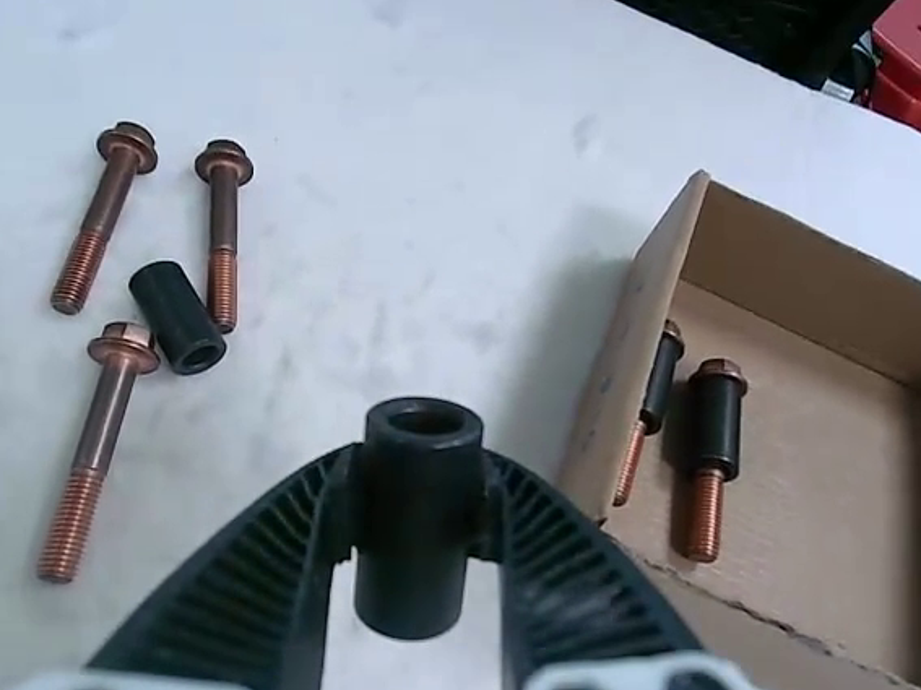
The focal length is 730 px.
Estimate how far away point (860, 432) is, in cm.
29.8
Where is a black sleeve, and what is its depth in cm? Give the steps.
Location: (416, 520)
Endpoints: (417, 639), (422, 398)
Size in pixels = √((422 - 417)² + (639 - 398)²) = 241 px
Actual size ≈ 4.2 cm
Depth = focal length × actual size / size in pixels = 730 × 4.2 / 241 = 12.7 cm
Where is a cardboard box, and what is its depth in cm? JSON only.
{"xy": [624, 382], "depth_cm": 22.9}
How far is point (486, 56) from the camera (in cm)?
37.7
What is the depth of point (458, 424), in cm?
13.0
